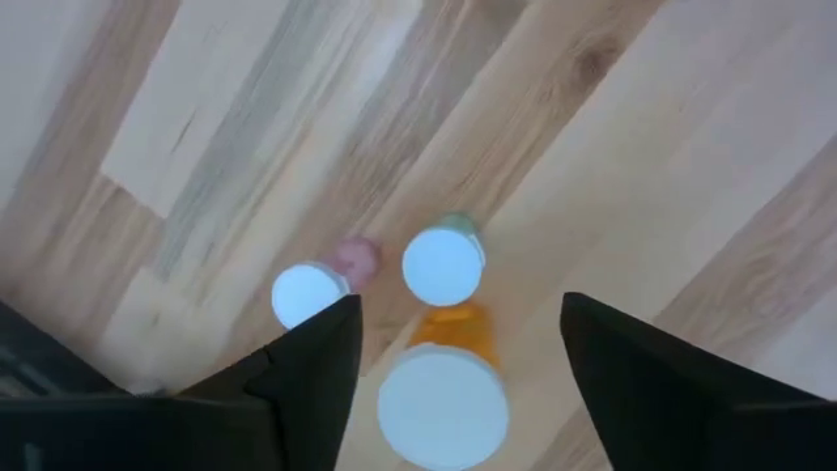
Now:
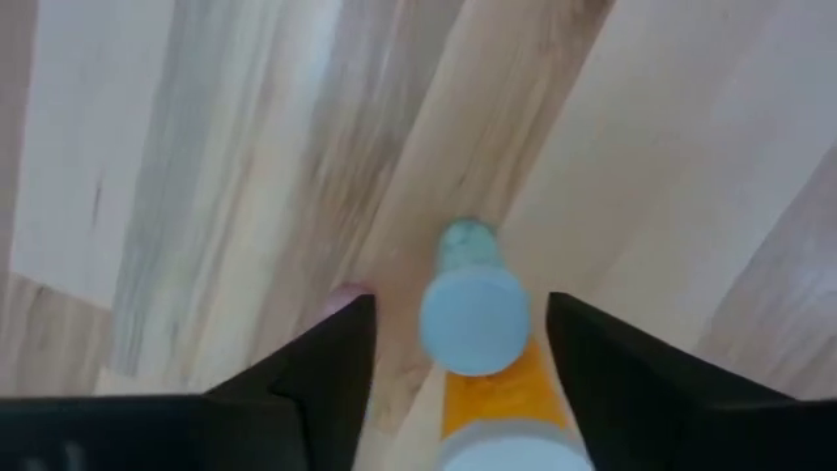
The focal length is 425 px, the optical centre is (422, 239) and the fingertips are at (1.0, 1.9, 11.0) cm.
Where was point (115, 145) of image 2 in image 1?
[212, 93]
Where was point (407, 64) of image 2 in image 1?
[440, 90]
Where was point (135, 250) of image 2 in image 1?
[199, 179]
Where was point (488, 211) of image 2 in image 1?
[478, 211]
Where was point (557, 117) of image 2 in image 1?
[544, 153]
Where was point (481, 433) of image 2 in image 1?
[430, 350]
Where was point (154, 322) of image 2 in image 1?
[196, 238]
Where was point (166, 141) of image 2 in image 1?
[250, 100]
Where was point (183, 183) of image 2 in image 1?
[252, 136]
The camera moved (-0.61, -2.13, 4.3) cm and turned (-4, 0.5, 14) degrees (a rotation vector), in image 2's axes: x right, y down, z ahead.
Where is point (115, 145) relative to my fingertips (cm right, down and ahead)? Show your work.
Match in image 1: (212, 93)
Lens distortion: small
Corrected for the turn = (212, 93) rotated by (4, -0.5, -14) degrees = (169, 116)
Parallax in x = 169 - 115 = 54 px
Pixels from centre = 169 - 422 = -253 px
Depth = (focal length · move right - pixels from centre · move ahead) / parallax = (425 · (-0.61) - (-253) · 4.3) / 54 = (-259.25 - (-1087.9)) / 54 = 828.65 / 54 = 15.3 cm
Right of the camera ≈ -11.2 cm
Down from the camera ≈ -3.4 cm
Offset = (right, down, depth) - fingertips = (-11.2, -3.4, 15.3) - (1.0, 1.9, 11.0) = (-12.2, -5.3, 4.3) cm
Between the fingers? no
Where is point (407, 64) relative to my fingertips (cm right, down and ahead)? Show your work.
Match in image 1: (440, 90)
Lens distortion: small
Corrected for the turn = (440, 90) rotated by (4, -0.5, -14) degrees = (396, 57)
Parallax in x = 396 - 407 = -11 px
Pixels from centre = 396 - 422 = -26 px
Depth = (focal length · move right - pixels from centre · move ahead) / parallax = (425 · (-0.61) - (-26) · 4.3) / (-11) = (-259.25 - (-111.8)) / (-11) = -147.45 / (-11) = 13.4 cm
Right of the camera = (x - centre x) · depth / focal length = (407 - 422) · 13.4 / 425 = -0.5 cm
Down from the camera = (y - centre y) · depth / focal length = (64 - 239) · 13.4 / 425 = -5.5 cm
Offset = (right, down, depth) - fingertips = (-0.5, -5.5, 13.4) - (1.0, 1.9, 11.0) = (-1.5, -7.4, 2.4) cm
Between the fingers? no
